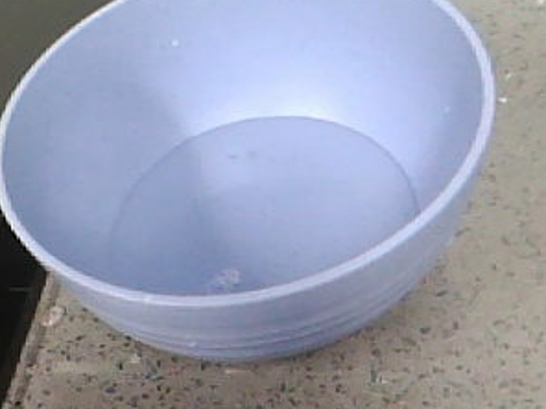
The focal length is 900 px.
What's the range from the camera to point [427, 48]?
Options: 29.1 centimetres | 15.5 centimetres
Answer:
29.1 centimetres
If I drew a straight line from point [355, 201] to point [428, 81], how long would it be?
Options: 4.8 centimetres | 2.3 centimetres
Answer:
4.8 centimetres
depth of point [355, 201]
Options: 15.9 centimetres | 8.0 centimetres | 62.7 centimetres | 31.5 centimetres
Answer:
31.5 centimetres
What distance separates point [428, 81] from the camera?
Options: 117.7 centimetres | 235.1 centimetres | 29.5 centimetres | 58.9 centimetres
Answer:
29.5 centimetres
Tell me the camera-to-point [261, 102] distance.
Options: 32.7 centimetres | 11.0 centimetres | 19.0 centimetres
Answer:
32.7 centimetres
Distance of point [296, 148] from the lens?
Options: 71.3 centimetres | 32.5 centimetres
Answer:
32.5 centimetres
